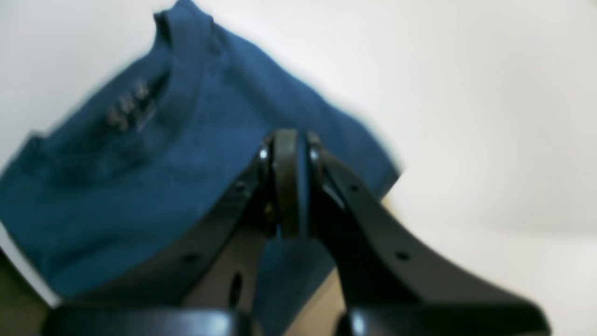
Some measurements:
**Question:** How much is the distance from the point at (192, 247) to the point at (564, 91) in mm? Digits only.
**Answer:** 340

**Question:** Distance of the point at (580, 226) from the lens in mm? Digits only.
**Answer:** 192

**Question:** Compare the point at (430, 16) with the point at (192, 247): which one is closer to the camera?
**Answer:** point at (192, 247)

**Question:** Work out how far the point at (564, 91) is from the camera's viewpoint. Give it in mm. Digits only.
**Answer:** 237

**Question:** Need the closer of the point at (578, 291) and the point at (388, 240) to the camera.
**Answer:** point at (388, 240)

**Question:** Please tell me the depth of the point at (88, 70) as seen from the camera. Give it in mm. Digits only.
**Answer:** 216

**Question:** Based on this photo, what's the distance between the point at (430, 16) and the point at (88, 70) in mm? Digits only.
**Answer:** 325

